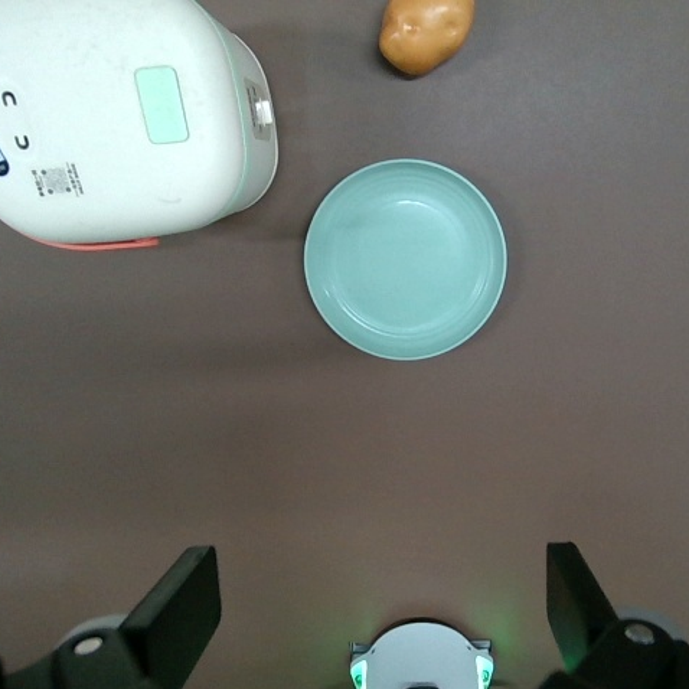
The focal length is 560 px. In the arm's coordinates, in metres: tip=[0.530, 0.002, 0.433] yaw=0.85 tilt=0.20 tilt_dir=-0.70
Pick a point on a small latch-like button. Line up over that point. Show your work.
Small latch-like button: pixel (260, 113)
Spot straight below the gripper: (411, 261)
Offset right in the picture ≈ -0.112 m
Offset up in the picture ≈ 0.137 m
Picture right, in the arm's axes = (cos(yaw), sin(yaw)) = (cos(0.85), sin(0.85)) = (0.660, 0.751)
Picture up, in the arm's axes = (-sin(yaw), cos(yaw)) = (-0.751, 0.660)
Move = offset right × picture right + offset up × picture up = -0.112 × (0.660, 0.751) + 0.137 × (-0.751, 0.660) = (-0.177, 0.006) m
Goal = tip + move = (0.530, 0.002) + (-0.177, 0.006) = (0.353, 0.008) m
Distance to move = √((-0.177)² + 0.006²) = 0.177 m
Lined up before moving (within 0.02 m)? 0.177 ≥ 0.02, so no
